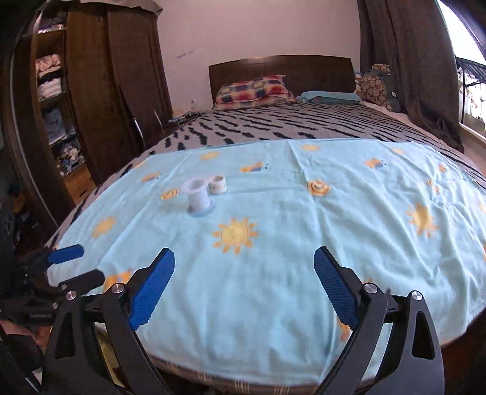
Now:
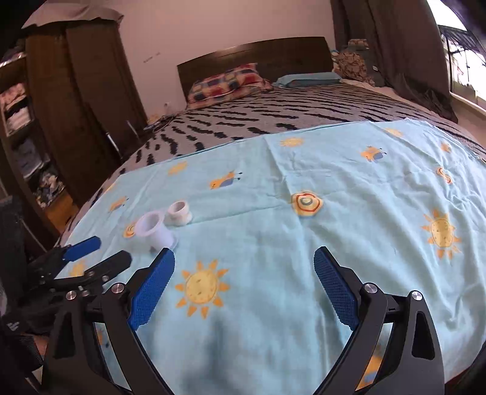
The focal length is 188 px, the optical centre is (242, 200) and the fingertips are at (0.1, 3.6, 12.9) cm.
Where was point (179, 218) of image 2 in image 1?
[217, 188]
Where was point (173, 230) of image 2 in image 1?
[210, 197]
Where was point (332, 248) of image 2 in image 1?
[335, 216]
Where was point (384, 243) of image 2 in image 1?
[374, 218]
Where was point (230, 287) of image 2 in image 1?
[259, 234]
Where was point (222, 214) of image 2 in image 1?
[252, 189]
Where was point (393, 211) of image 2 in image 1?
[384, 200]
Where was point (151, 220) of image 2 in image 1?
[196, 183]
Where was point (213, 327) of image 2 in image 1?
[244, 260]
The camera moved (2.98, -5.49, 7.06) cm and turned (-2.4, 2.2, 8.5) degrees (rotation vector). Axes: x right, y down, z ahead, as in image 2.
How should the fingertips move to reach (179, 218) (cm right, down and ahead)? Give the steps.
Match in image 1: (217, 188)
Lens distortion: small
With the camera's turn undone = (217, 188) rotated by (2.4, -2.2, -8.5) degrees = (207, 184)
Parallax in y = 184 - 218 = -34 px
Pixels from centre = 184 - 200 = -16 px
Depth = (focal length * move down - pixels from centre * move ahead) / parallax = (188 * (-5.49) - (-16) * 7.06) / (-34) = (-1032.12 - (-112.96)) / (-34) = -919.16 / (-34) = 27.0 cm
Right of the camera ≈ -9.5 cm
Down from the camera ≈ 2.8 cm
From the fingertips = (right, down, depth) - fingertips = (-9.5, 2.8, 27.0) - (0.1, 3.6, 12.9) = (-9.6, -0.8, 14.1) cm
Between the fingers? no
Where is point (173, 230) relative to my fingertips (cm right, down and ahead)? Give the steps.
Match in image 1: (210, 197)
Lens distortion: small
With the camera's turn undone = (210, 197) rotated by (2.4, -2.2, -8.5) degrees = (202, 194)
Parallax in y = 194 - 230 = -36 px
Pixels from centre = 194 - 200 = -6 px
Depth = (focal length * move down - pixels from centre * move ahead) / parallax = (188 * (-5.49) - (-6) * 7.06) / (-36) = (-1032.12 - (-42.36)) / (-36) = -989.76 / (-36) = 27.5 cm
Right of the camera ≈ -10.6 cm
Down from the camera ≈ 4.8 cm
From the fingertips = (right, down, depth) - fingertips = (-10.6, 4.8, 27.5) - (0.1, 3.6, 12.9) = (-10.7, 1.2, 14.6) cm
Between the fingers? no
